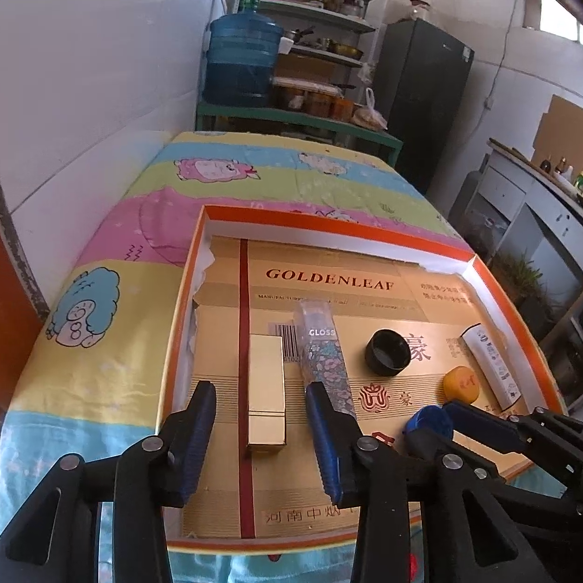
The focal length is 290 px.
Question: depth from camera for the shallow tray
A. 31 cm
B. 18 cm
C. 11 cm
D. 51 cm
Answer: B.

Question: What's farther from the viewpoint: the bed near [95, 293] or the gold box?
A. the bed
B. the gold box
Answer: A.

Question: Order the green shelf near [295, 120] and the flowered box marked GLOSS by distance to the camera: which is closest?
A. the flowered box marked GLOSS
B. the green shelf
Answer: A.

